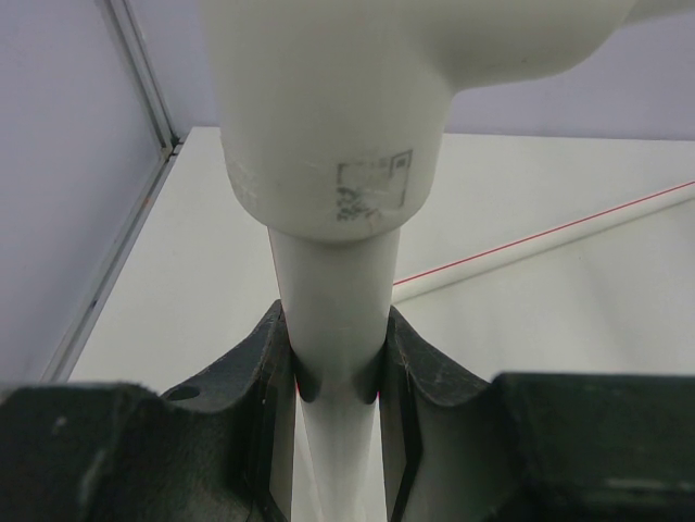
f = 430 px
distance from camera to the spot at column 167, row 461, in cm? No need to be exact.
4 cm
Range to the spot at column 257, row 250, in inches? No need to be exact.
20 in
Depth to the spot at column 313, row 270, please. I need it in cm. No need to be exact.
8 cm
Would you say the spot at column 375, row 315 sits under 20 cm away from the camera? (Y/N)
Y
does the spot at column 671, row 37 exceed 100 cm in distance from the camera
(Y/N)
N
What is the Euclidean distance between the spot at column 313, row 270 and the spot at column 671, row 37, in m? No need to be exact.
0.70 m
